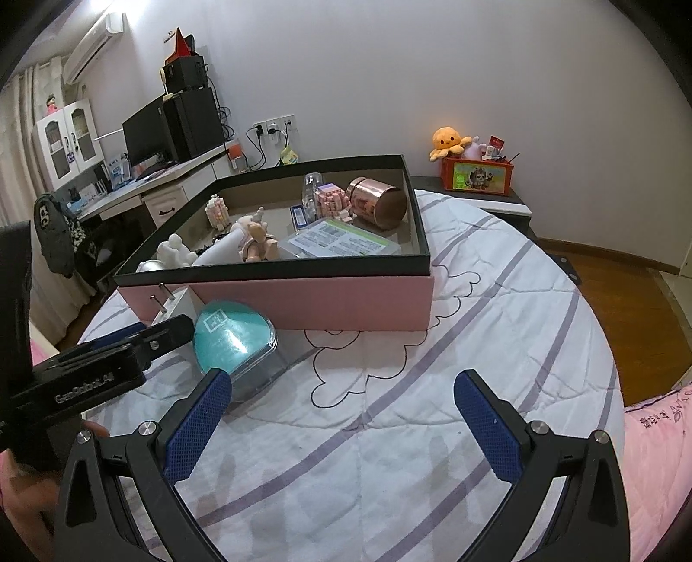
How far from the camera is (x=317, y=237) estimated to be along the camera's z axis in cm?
21.1

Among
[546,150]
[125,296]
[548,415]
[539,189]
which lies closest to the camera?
[548,415]

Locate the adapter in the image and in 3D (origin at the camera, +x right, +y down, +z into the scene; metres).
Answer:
(171, 309), at (-0.117, 0.009, 0.157)

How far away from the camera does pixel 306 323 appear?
0.183m

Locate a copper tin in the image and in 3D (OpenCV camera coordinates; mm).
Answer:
(379,201), at (36, -90, 240)

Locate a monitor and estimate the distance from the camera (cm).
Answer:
(147,138), 111.9 cm

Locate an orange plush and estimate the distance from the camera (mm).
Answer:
[448,141], 951 mm

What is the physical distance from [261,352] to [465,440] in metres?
0.121

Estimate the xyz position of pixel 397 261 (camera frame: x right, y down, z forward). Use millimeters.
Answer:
(31, -19, 142)

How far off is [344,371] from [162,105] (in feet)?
4.795

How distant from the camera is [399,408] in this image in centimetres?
13.6

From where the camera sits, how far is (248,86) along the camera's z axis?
1032mm

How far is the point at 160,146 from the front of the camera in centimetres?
116.0

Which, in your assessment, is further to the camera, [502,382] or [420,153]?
[420,153]

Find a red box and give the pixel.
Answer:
(476, 175)

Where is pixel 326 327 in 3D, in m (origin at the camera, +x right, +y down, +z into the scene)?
(-0.010, 0.021, 0.182)

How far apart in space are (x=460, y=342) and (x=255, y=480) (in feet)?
0.488

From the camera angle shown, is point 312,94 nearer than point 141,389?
No

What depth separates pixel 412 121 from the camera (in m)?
1.063

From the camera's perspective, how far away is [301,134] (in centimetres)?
121.1

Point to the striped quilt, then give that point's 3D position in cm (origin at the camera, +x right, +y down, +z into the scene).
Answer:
(433,346), at (5.9, 3.2, 16.2)

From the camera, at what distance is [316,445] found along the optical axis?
127mm

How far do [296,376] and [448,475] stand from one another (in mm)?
108
